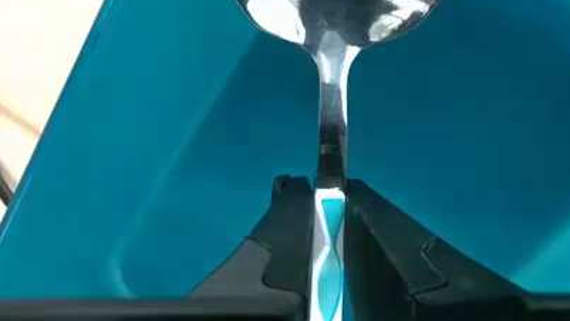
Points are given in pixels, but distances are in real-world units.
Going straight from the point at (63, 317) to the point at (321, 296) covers 2.7 inches.
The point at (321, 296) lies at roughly 3.9 inches from the camera.
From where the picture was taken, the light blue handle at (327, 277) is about 3.9 inches away.
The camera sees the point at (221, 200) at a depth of 6.0 inches.
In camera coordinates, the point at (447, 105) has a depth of 5.0 inches.
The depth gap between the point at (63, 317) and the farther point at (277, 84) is 4.0 inches.
